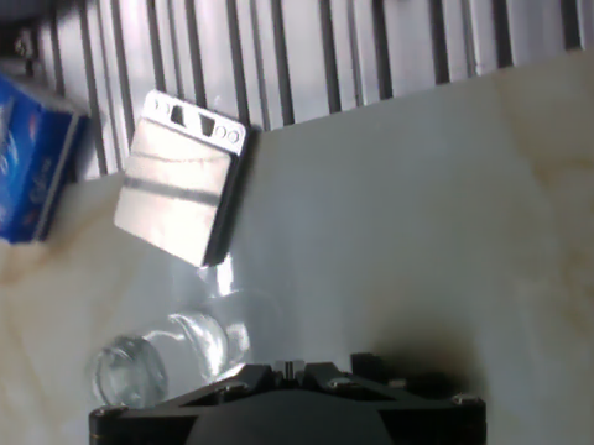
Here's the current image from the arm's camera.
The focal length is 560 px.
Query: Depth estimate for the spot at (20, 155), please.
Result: 51.5 cm
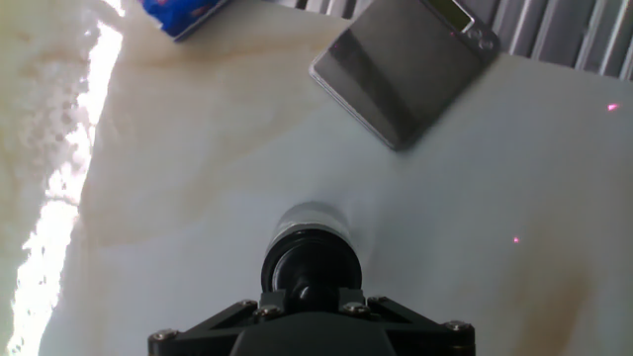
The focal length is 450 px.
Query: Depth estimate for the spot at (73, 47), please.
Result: 38.0 cm
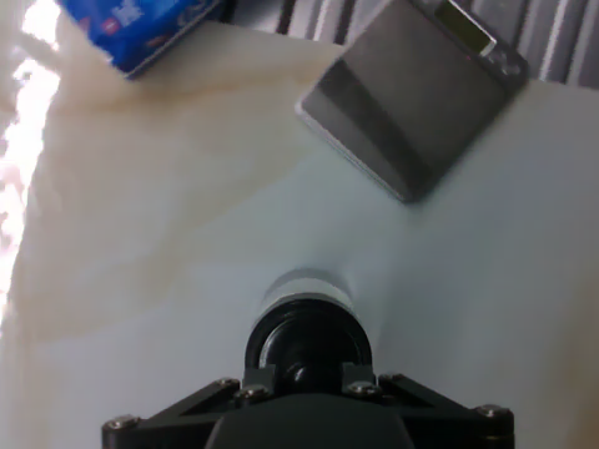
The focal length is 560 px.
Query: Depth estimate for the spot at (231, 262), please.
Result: 39.4 cm
